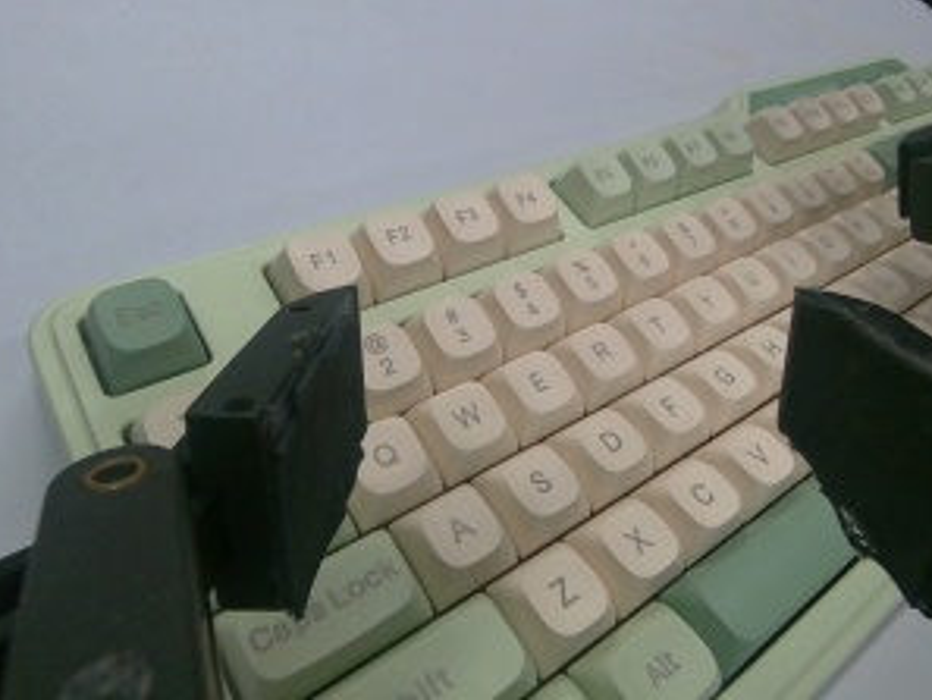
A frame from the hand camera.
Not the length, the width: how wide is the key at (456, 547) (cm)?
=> 1.7 cm
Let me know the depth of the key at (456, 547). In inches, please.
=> 4.7 in
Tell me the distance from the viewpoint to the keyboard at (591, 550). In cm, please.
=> 12.7 cm
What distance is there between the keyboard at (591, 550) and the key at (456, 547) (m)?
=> 0.026 m
